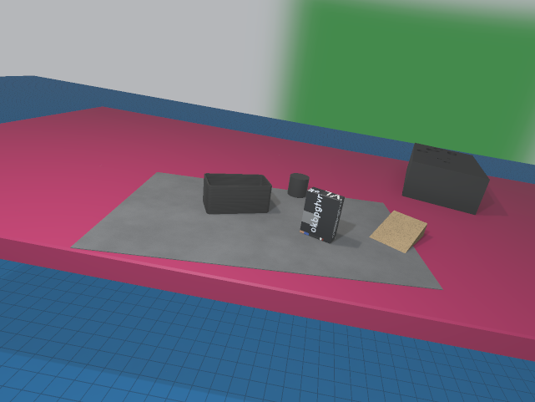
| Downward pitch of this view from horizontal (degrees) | 23 |
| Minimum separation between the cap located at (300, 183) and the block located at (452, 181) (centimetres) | 19.8 |
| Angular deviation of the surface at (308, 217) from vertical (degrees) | 0 |
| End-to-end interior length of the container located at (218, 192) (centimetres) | 8.1 |
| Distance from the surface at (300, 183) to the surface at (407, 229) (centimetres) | 17.3 |
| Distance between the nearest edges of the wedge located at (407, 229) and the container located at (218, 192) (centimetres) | 14.2 |
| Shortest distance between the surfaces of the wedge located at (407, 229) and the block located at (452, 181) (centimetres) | 14.3 |
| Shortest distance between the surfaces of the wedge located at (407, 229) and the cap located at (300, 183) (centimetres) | 13.3 |
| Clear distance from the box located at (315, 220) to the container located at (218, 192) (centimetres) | 6.0 |
